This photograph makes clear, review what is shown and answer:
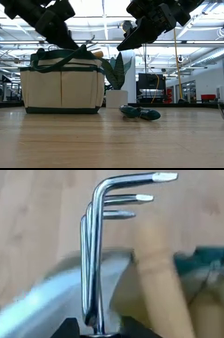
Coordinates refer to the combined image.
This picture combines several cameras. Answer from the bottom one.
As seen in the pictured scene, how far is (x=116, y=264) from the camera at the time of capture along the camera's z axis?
138 mm

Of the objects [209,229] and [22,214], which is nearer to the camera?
[209,229]

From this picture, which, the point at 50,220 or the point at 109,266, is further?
the point at 50,220

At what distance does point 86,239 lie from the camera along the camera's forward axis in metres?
0.104

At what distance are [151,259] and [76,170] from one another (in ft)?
1.050

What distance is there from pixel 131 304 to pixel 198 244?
0.204 metres

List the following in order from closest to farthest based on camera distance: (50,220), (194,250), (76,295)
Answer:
1. (76,295)
2. (194,250)
3. (50,220)

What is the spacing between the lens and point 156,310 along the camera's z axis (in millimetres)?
127

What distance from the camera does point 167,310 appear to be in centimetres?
12.5

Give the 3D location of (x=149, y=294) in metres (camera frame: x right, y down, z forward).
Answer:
(0.016, 0.018, 0.129)

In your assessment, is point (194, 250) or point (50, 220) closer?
point (194, 250)

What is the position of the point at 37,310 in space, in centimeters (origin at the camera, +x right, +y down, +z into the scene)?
(-3.0, 2.2, 11.1)

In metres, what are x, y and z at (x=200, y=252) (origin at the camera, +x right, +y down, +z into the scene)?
(0.086, -0.001, 0.304)

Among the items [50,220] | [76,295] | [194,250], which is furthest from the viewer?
[50,220]

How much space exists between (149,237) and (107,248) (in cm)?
19.2

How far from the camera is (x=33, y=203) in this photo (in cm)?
38.7

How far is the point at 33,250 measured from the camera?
1.105ft

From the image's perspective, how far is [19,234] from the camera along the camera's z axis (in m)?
0.355

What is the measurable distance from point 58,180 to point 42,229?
0.092 meters

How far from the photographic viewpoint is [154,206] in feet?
1.191

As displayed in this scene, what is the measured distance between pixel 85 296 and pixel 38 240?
26.4cm

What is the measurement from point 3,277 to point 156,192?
0.213 meters

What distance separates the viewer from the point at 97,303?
96 millimetres
